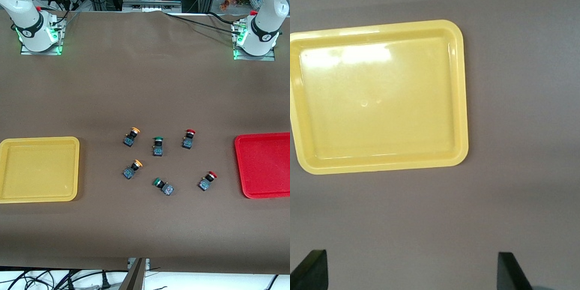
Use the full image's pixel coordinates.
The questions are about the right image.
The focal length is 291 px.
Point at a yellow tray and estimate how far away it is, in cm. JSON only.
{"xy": [376, 95], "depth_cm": 56.4}
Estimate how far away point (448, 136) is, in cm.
57.6
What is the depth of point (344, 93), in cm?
56.5
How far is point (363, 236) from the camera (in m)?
0.629
